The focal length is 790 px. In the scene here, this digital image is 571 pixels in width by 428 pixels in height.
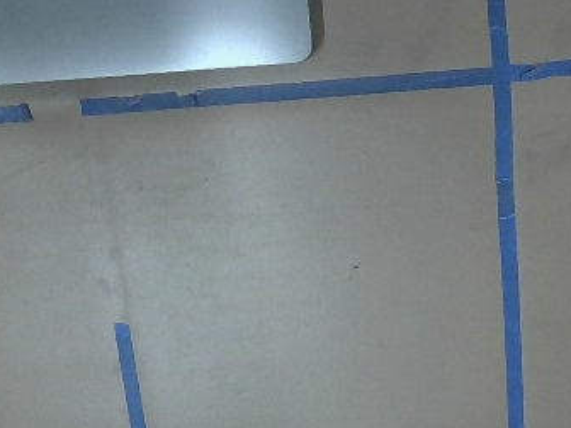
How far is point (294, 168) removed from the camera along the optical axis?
1.573 feet

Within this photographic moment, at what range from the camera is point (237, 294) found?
505 millimetres

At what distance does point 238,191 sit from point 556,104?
19.6cm

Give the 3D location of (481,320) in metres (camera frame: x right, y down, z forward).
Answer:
(0.121, 0.066, 0.479)

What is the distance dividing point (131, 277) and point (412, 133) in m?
0.199

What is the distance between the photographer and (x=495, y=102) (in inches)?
17.62

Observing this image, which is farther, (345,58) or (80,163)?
(80,163)

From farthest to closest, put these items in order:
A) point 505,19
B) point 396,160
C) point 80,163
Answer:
point 80,163 → point 396,160 → point 505,19

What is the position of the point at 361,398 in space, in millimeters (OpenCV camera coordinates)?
(48, 119, 506)

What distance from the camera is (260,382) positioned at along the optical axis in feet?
1.694

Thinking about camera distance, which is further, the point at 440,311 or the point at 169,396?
the point at 169,396

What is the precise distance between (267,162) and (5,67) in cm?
16.2

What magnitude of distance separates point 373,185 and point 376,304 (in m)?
0.076

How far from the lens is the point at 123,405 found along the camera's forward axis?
538 mm

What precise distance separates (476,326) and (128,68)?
0.260 meters

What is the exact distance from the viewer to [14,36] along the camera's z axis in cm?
48.3

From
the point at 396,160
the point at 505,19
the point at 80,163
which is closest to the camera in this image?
the point at 505,19

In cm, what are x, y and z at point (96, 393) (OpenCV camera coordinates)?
(-12.3, 11.8, 54.0)

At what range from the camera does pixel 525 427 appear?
1.605ft

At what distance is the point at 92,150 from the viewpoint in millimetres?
501

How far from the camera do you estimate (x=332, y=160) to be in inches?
18.65

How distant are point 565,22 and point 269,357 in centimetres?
27.3
